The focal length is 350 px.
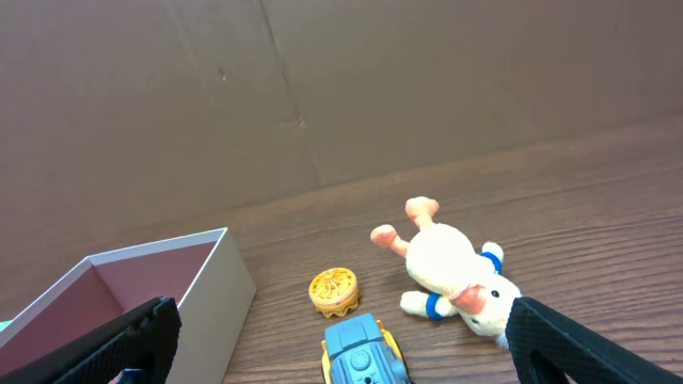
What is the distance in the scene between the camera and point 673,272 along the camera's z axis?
295mm

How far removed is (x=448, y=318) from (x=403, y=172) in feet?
1.11

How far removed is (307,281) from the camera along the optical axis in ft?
1.36

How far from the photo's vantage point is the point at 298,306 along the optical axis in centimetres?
38.0

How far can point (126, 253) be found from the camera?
40.8 cm

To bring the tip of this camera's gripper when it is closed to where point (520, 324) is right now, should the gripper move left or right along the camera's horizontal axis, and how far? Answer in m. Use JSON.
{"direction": "right", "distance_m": 0.047}

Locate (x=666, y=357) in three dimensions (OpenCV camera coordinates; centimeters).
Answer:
(22.6, 11.6, 23.8)

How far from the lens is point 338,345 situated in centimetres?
23.6

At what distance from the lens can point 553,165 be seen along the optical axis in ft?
1.66

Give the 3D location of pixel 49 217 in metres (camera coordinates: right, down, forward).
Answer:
(-0.596, 0.055, 0.707)

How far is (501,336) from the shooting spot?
0.27 metres

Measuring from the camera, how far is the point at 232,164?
63.3cm

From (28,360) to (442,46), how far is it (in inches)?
24.74

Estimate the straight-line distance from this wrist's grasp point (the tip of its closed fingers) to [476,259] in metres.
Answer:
0.24

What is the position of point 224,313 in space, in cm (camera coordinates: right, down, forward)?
(-11.3, 12.1, 34.2)

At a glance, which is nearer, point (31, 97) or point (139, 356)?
point (139, 356)

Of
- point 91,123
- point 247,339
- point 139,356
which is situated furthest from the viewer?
point 91,123

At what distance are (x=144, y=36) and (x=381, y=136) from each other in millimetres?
412

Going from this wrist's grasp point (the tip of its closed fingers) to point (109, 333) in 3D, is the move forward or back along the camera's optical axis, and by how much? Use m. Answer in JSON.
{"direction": "back", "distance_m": 0.024}

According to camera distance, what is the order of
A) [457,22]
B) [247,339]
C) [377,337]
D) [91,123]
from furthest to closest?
[91,123] → [457,22] → [247,339] → [377,337]

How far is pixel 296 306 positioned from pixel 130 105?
0.47 m

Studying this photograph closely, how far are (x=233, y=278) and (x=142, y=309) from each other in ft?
1.00

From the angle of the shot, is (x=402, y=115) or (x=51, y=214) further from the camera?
(x=51, y=214)

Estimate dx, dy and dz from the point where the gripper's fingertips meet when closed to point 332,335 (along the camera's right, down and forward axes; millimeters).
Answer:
(-4, 69, 152)

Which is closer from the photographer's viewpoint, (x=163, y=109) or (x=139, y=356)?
(x=139, y=356)

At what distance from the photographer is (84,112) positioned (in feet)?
1.98

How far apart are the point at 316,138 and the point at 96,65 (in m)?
0.38
